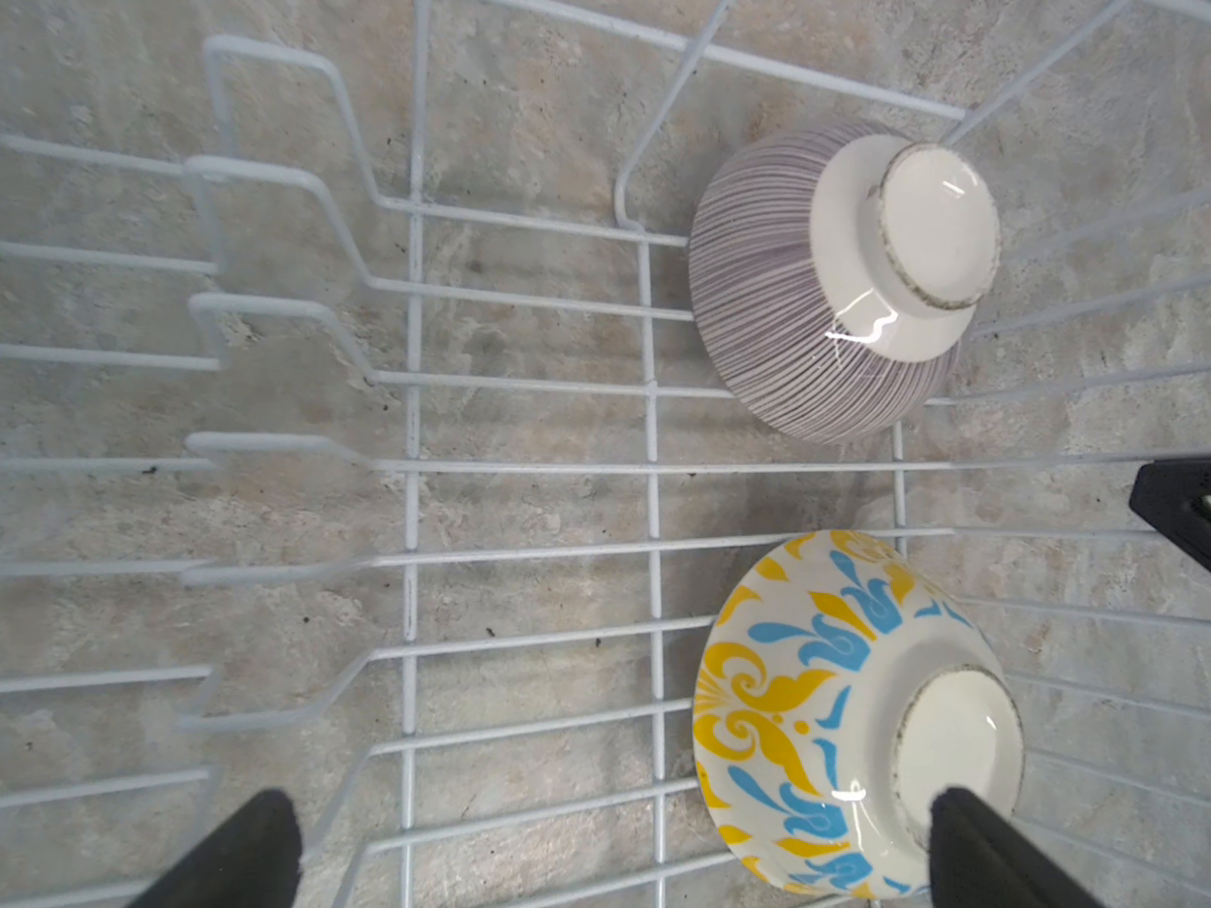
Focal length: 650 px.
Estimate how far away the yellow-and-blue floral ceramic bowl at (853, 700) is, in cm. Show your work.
Real size ~ 10.5 cm
Opposite edges: (719, 829), (965, 616)
Size in the image = sqrt((965 - 719)**2 + (829 - 616)**2) = 325 px
Distance = focal length * real size / size in the image = 650 * 10.5 / 325 = 21.0 cm
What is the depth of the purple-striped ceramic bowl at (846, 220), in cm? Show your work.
Real size ~ 9.5 cm
Opposite edges: (697, 210), (959, 336)
Size in the image = sqrt((959 - 697)**2 + (336 - 210)**2) = 291 px
Distance = focal length * real size / size in the image = 650 * 9.5 / 291 = 21.2 cm
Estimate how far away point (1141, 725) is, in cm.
34.2
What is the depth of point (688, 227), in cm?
26.3
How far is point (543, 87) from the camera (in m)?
0.244
